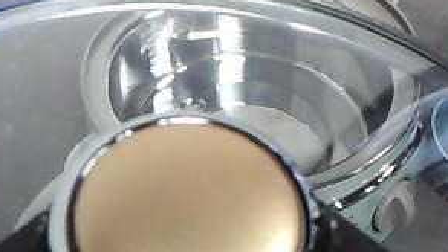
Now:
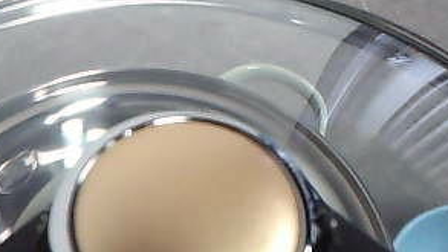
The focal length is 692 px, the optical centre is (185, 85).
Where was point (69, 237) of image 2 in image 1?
moved
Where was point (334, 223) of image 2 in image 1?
on the gripper
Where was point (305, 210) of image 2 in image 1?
on the gripper
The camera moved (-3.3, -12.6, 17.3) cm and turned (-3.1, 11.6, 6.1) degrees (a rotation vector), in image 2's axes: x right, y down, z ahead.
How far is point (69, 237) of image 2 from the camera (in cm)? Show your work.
In image 1: it moved, so can't triangulate
Depth by eye ≈ 10.2 cm
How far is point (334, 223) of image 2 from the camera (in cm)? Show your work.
In image 1: it moves with the camera, so can't triangulate
Depth by eye ≈ 11.7 cm
